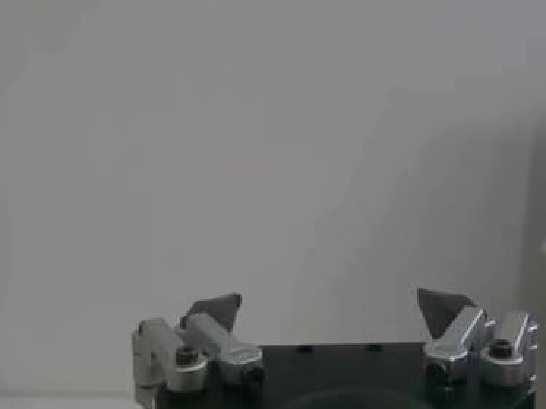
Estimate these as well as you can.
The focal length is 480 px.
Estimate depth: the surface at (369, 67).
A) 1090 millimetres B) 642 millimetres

B

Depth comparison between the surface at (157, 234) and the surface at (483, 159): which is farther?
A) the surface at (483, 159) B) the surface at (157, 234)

A

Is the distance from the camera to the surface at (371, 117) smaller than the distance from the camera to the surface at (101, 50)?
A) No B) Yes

A

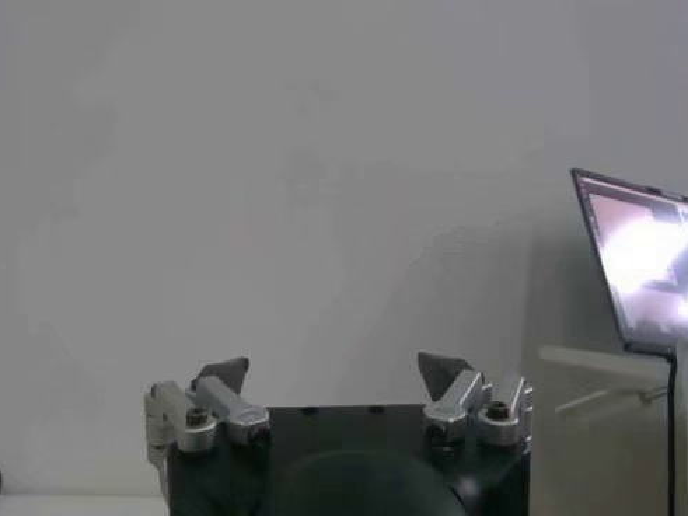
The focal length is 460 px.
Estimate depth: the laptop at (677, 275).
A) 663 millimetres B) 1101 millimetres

A

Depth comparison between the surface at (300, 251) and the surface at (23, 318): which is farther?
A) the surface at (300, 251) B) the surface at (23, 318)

A

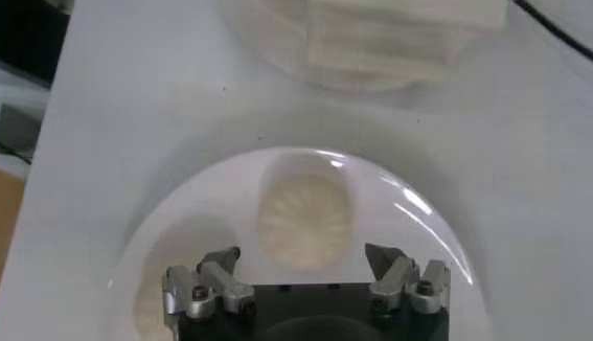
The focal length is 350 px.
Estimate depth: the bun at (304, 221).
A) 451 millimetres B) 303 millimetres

B

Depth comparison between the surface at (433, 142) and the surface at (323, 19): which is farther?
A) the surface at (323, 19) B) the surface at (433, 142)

B

